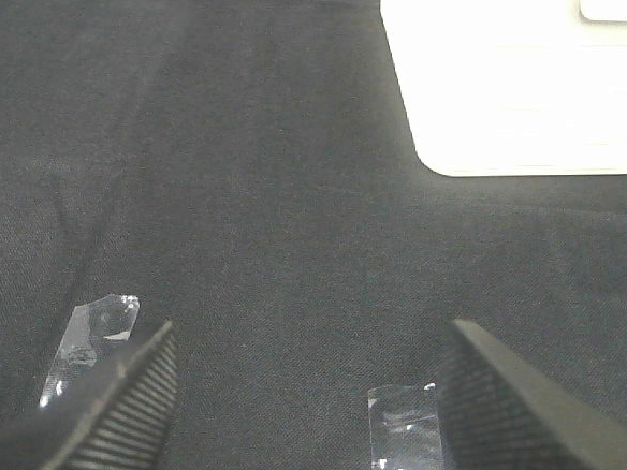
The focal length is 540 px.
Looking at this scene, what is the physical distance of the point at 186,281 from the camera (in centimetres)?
40.6

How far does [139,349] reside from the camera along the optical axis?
0.328 feet

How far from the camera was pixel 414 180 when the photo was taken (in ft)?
1.618

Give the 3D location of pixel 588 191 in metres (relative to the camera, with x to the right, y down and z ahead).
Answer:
(0.255, -0.040, 0.503)

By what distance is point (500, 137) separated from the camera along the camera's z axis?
17.92 inches

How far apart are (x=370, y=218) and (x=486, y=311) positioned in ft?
0.393

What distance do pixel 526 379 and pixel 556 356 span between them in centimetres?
33.8

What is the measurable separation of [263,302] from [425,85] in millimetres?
230

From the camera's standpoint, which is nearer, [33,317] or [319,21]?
[33,317]

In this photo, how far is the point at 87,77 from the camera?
0.544 m

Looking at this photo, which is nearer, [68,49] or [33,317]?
[33,317]

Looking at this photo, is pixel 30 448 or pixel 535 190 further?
pixel 535 190

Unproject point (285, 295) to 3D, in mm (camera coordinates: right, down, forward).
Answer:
(-22, 46, 406)

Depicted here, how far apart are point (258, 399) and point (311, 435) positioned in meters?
0.041

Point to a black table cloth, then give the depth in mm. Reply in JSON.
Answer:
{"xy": [212, 294], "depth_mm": 401}

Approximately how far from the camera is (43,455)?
69mm

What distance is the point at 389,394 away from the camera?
0.365 metres

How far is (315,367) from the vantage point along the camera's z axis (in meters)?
0.373
